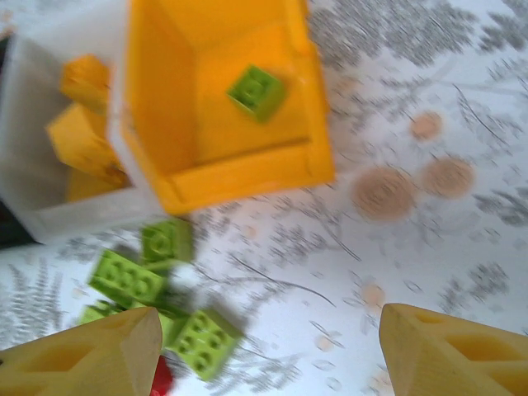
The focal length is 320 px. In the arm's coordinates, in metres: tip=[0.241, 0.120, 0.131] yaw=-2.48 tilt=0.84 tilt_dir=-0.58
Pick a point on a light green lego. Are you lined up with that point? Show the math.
Light green lego: pixel (124, 280)
Where the gripper would land, going straight down: (334, 315)
Error right in the picture ≈ -0.157 m
Error up in the picture ≈ 0.027 m
Picture right, in the arm's axes = (cos(yaw), sin(yaw)) = (cos(-2.48), sin(-2.48)) = (-0.789, -0.614)
Picture up, in the arm's axes = (-sin(yaw), cos(yaw)) = (0.614, -0.789)
Move = error right × picture right + error up × picture up = -0.157 × (-0.789, -0.614) + 0.027 × (0.614, -0.789) = (0.140, 0.075) m
Goal = tip + move = (0.241, 0.120) + (0.140, 0.075) = (0.381, 0.195) m
Distance to move = √(0.140² + 0.075²) = 0.159 m
Lined up (within 0.02 m)? 0.159 ≥ 0.02, so no
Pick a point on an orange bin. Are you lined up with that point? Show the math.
Orange bin: pixel (202, 153)
Where the gripper would land, going straight down: (334, 315)
Error right in the picture ≈ -0.096 m
Error up in the picture ≈ 0.126 m
Picture right, in the arm's axes = (cos(yaw), sin(yaw)) = (cos(-2.48), sin(-2.48)) = (-0.789, -0.614)
Picture up, in the arm's axes = (-sin(yaw), cos(yaw)) = (0.614, -0.789)
Move = error right × picture right + error up × picture up = -0.096 × (-0.789, -0.614) + 0.126 × (0.614, -0.789) = (0.153, -0.040) m
Goal = tip + move = (0.241, 0.120) + (0.153, -0.040) = (0.394, 0.080) m
Distance to move = √(0.153² + (-0.040)²) = 0.158 m
Lined up (within 0.02 m)? 0.158 ≥ 0.02, so no
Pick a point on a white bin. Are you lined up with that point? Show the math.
White bin: pixel (34, 177)
Where the gripper would land, going straight down: (334, 315)
Error right in the picture ≈ -0.219 m
Error up in the picture ≈ 0.105 m
Picture right, in the arm's axes = (cos(yaw), sin(yaw)) = (cos(-2.48), sin(-2.48)) = (-0.789, -0.614)
Picture up, in the arm's axes = (-sin(yaw), cos(yaw)) = (0.614, -0.789)
Move = error right × picture right + error up × picture up = -0.219 × (-0.789, -0.614) + 0.105 × (0.614, -0.789) = (0.237, 0.052) m
Goal = tip + move = (0.241, 0.120) + (0.237, 0.052) = (0.478, 0.172) m
Distance to move = √(0.237² + 0.052²) = 0.243 m
Lined up (within 0.02 m)? 0.243 ≥ 0.02, so no
